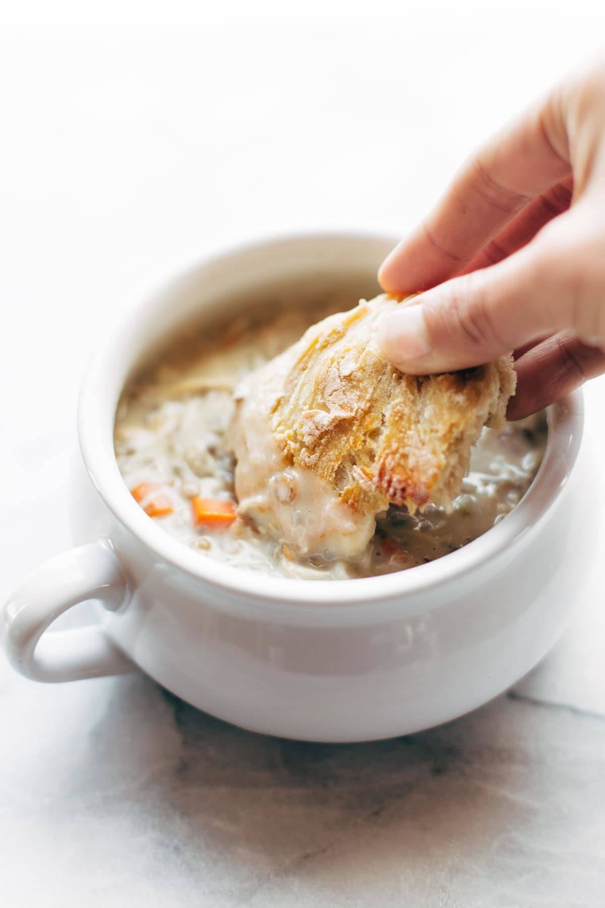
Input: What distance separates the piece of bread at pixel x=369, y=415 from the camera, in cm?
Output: 33.7 cm
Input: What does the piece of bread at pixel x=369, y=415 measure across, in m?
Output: 0.062 m
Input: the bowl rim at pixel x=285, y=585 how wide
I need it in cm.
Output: 10.9 cm
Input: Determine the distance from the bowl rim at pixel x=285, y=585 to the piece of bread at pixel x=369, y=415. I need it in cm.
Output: 4.8 cm
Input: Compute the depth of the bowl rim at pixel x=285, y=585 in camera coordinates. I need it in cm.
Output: 31.6 cm
